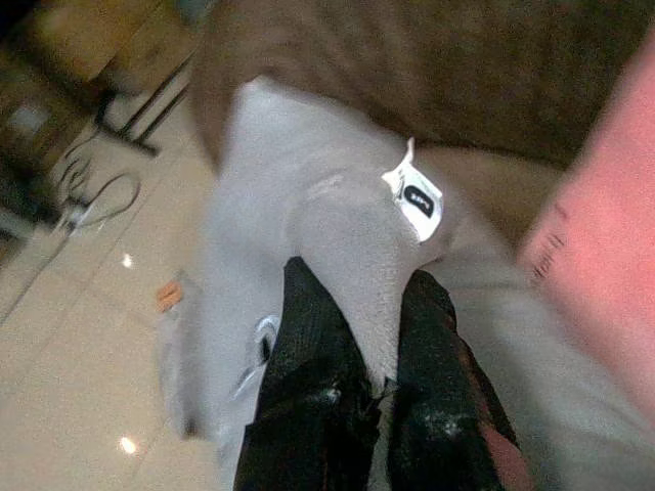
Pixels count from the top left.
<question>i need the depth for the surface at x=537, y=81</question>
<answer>Approximately 0.455 meters.</answer>
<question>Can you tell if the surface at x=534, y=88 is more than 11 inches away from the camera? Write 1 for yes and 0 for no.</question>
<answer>1</answer>
